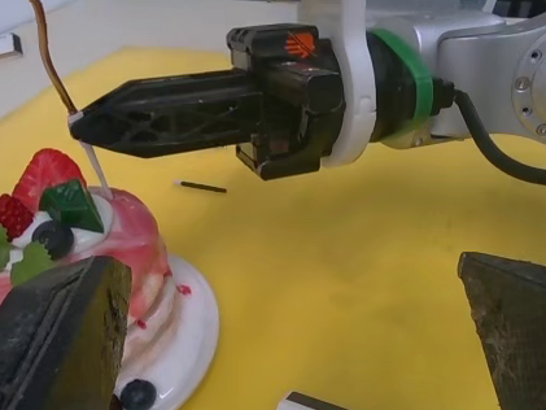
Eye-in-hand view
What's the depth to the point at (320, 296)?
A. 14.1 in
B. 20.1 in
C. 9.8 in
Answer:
C. 9.8 in
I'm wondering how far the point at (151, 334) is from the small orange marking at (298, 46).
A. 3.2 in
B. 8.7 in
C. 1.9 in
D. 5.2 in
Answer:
D. 5.2 in
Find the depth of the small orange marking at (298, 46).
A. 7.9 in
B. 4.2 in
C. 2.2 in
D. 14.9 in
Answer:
A. 7.9 in
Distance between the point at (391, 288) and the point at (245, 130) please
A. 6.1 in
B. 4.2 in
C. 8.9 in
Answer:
B. 4.2 in
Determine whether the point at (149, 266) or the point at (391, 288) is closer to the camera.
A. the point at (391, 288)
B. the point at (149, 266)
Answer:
B. the point at (149, 266)
